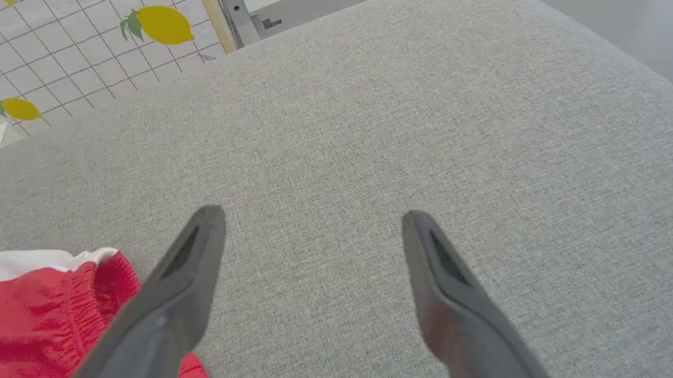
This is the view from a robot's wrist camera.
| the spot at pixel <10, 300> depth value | 22.7cm |
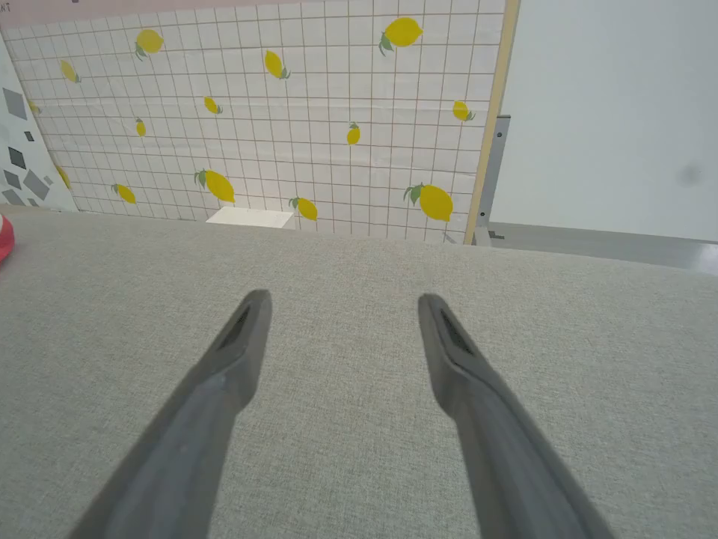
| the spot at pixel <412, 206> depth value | 91.5cm |
